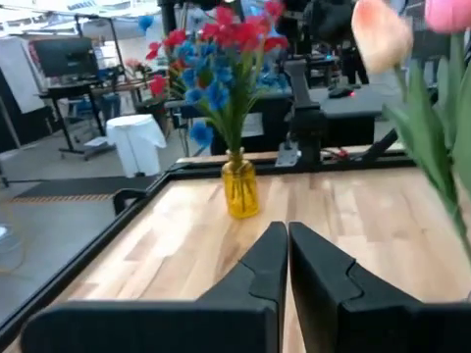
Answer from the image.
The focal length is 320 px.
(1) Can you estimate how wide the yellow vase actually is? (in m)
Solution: approx. 0.059 m
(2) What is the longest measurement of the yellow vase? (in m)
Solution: approx. 0.124 m
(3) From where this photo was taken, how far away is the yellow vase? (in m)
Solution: approx. 0.587 m
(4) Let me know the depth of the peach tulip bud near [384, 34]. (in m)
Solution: approx. 0.190 m
